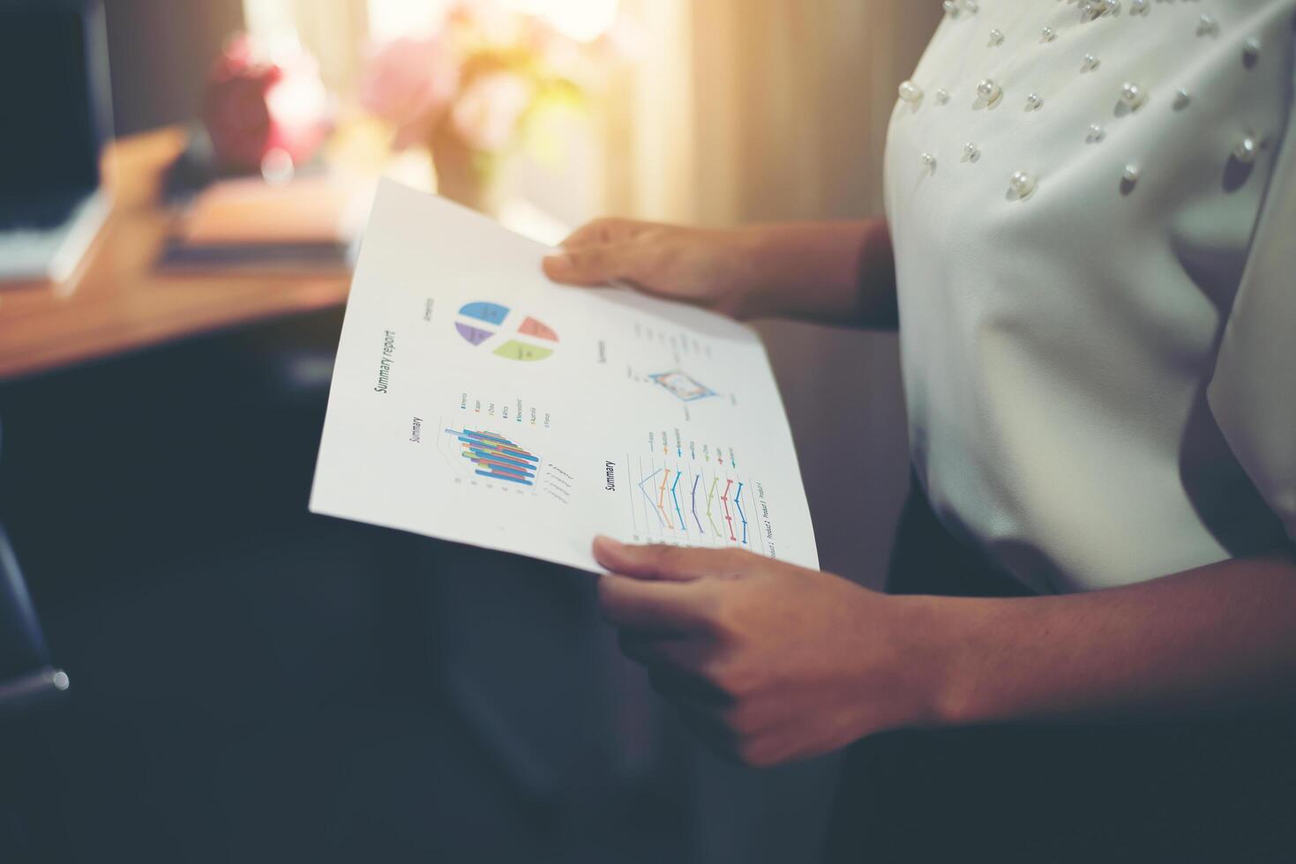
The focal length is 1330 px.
Question: Along whichever side is longest, how long is the printed report page at (547, 403)? I need it in inches. Tell me briefly.
Answer: It's 10.6 inches long.

